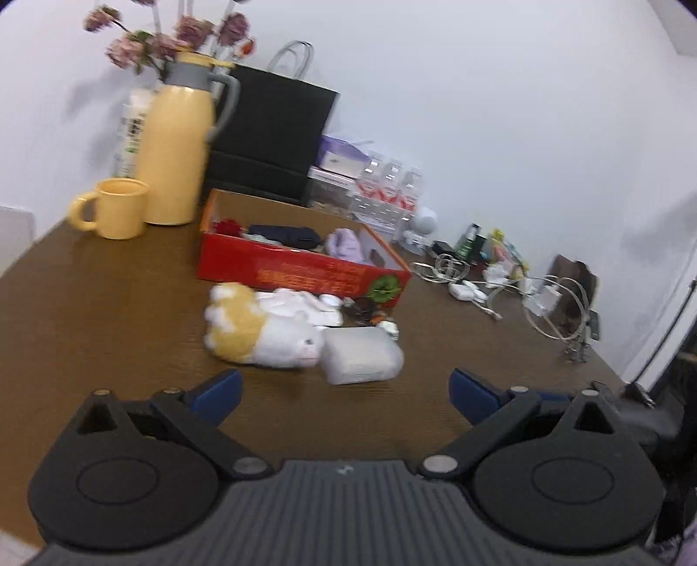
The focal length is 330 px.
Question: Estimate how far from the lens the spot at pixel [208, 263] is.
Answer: The depth is 40.2 cm.

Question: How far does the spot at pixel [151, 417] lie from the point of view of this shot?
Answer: I'd say 7.7 cm.

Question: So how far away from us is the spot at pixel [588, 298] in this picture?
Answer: It's about 122.2 cm away.

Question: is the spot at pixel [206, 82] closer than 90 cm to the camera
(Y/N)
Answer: Y

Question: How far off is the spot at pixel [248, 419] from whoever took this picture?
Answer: The camera is 26.2 cm from the spot at pixel [248, 419].

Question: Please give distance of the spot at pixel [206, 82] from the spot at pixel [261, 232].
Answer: Roughly 29.1 cm in a straight line.

